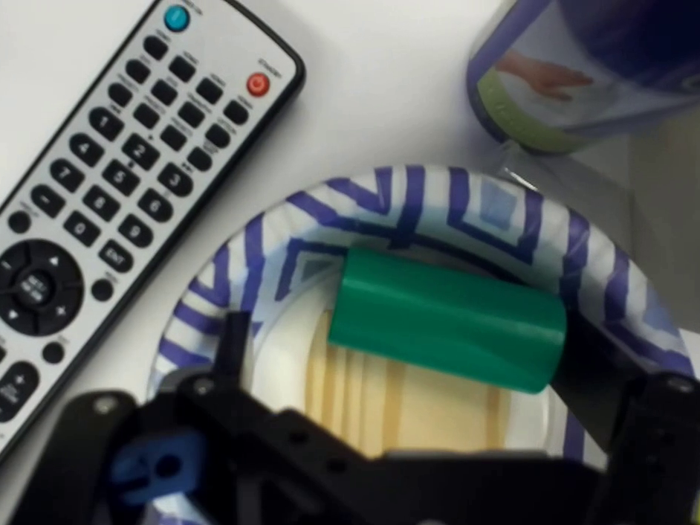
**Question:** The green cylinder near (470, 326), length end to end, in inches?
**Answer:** 2.4 inches

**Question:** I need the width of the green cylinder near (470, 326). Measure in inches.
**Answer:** 1.1 inches

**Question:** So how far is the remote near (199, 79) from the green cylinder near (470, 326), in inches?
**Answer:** 4.2 inches

